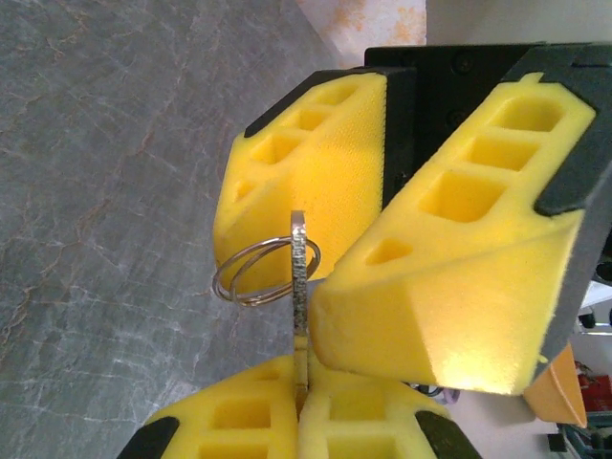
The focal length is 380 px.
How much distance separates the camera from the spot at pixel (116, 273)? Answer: 7.8 inches
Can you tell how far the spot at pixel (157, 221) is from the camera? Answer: 8.9 inches
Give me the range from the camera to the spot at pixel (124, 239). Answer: 8.2 inches
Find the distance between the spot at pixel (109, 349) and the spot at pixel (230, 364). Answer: 2.9 inches
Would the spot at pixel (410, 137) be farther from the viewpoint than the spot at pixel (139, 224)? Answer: no
